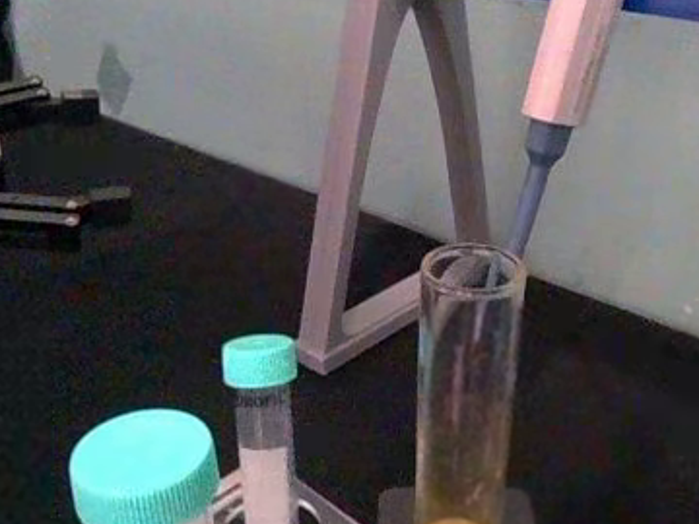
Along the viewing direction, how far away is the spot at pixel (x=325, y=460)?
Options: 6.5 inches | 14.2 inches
14.2 inches
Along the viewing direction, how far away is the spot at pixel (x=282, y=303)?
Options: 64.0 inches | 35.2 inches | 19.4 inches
19.4 inches
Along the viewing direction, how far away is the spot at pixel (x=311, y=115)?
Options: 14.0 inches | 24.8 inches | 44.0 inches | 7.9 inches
24.8 inches
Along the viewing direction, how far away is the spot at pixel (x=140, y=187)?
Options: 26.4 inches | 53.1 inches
26.4 inches
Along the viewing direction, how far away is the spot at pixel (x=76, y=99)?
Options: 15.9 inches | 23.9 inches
15.9 inches
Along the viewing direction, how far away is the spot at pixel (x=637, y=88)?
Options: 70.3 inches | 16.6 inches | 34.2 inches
16.6 inches
